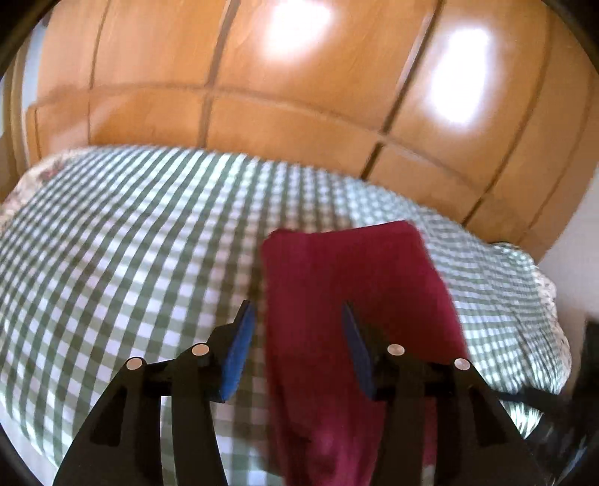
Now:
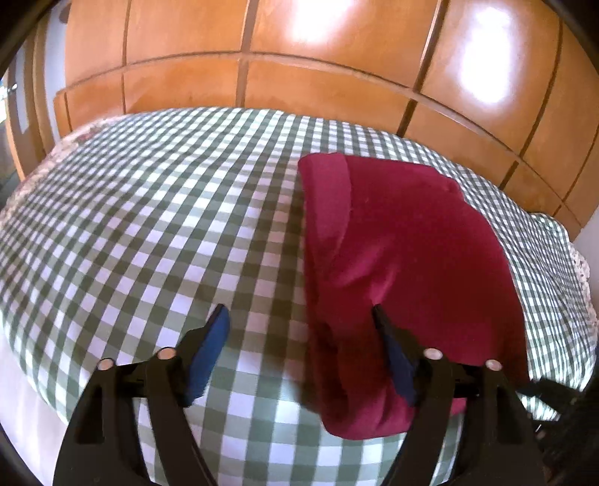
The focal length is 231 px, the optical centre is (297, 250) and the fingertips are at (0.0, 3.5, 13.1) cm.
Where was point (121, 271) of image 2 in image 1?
[106, 333]
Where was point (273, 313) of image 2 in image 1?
[238, 404]
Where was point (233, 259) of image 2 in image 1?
[202, 324]
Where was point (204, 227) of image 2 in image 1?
[174, 290]
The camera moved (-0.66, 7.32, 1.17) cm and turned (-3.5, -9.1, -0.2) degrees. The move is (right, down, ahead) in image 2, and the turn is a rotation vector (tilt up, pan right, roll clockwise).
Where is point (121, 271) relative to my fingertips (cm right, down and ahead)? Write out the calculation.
Match in image 1: (106, 333)
Lens distortion: too large to triangulate
Depth ≈ 16.4 cm
Right of the camera ≈ -16.2 cm
Down from the camera ≈ 2.0 cm
From the fingertips = (right, down, depth) − fingertips = (-16.2, 2.0, 16.4) − (0.0, 3.5, 13.1) = (-16.2, -1.5, 3.3) cm
Between the fingers? no
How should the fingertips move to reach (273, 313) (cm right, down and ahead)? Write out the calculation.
Match in image 1: (238, 404)
Lens distortion: too large to triangulate
Depth ≈ 17.0 cm
Right of the camera ≈ -1.8 cm
Down from the camera ≈ 4.9 cm
From the fingertips = (right, down, depth) − fingertips = (-1.8, 4.9, 17.0) − (0.0, 3.5, 13.1) = (-1.8, 1.4, 3.9) cm
Between the fingers? no
